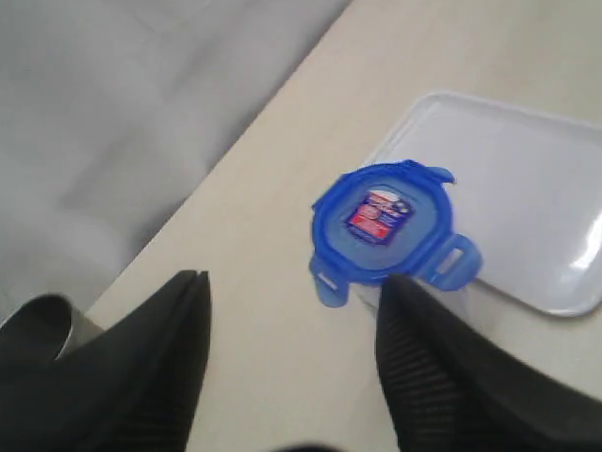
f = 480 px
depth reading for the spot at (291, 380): 45.6 centimeters
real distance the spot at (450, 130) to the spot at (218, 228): 30.2 centimeters
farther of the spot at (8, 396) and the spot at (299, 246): the spot at (299, 246)
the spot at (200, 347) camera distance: 11.6 centimeters
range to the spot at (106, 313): 61.2 centimeters
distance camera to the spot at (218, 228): 61.5 centimeters
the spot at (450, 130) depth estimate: 54.3 centimeters
